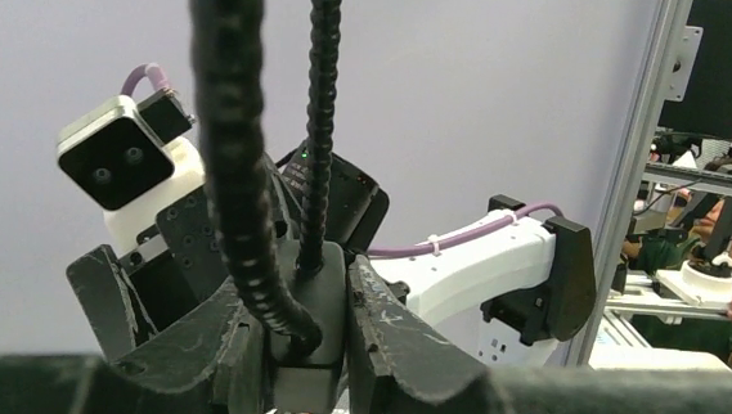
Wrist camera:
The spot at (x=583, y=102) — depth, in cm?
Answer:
Approximately 81.0 cm
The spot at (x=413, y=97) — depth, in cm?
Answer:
Approximately 78.5 cm
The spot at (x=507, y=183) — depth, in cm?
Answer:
Approximately 84.1 cm
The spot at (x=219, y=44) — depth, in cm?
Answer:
Approximately 5.2 cm
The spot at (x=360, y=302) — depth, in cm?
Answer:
Approximately 10.8 cm
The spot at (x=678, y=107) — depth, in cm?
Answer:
Approximately 94.1 cm
